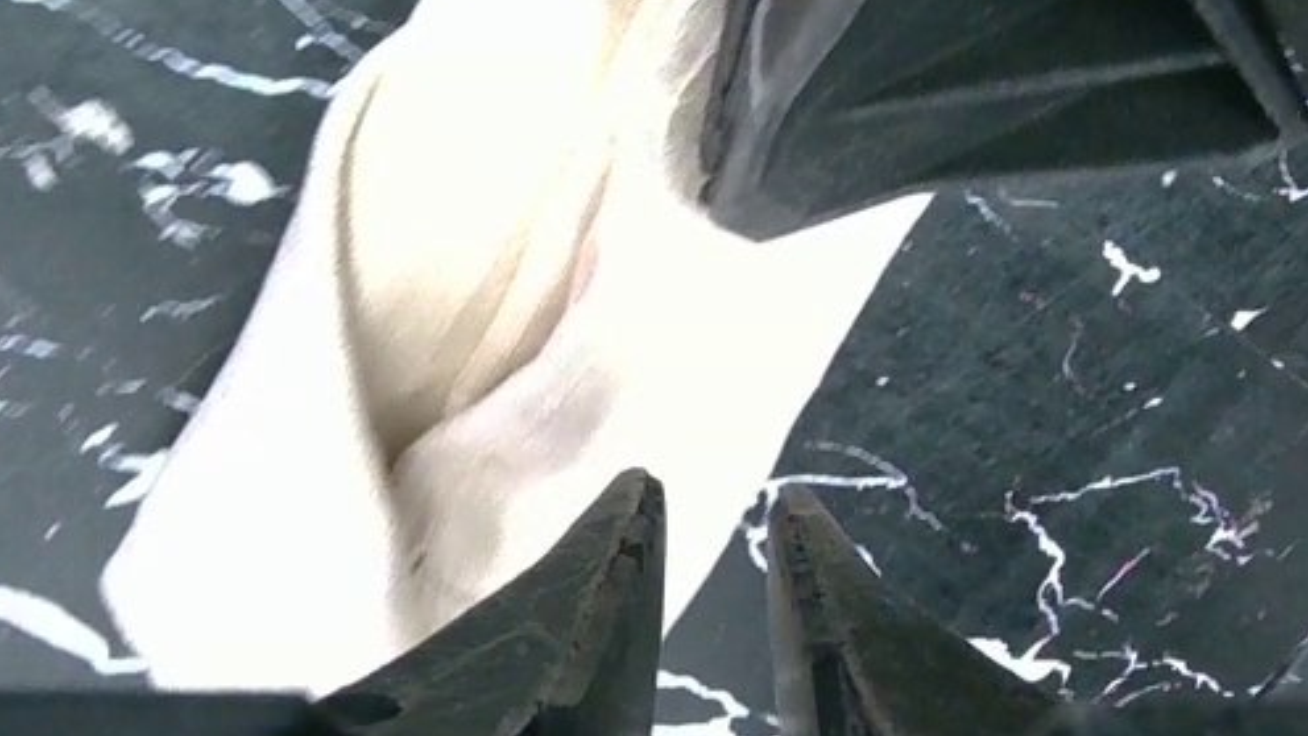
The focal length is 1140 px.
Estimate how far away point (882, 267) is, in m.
0.213
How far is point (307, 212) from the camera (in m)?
0.173
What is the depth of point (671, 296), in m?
0.190
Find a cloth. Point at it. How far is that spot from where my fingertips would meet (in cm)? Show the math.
Where the fingertips would meet: pixel (710, 492), depth ≈ 14.9 cm
Cloth: pixel (520, 338), depth ≈ 18.7 cm
Forward = object depth − fingertip depth = 18.7 − 14.9 = 3.8 cm
Right of the fingertips ≈ -3.2 cm
Down from the fingertips ≈ -2.0 cm
Straight-line distance = √(forward² + right² + down²) = √(3.8² + (-3.2)² + (-2.0)²) = 5.4 cm
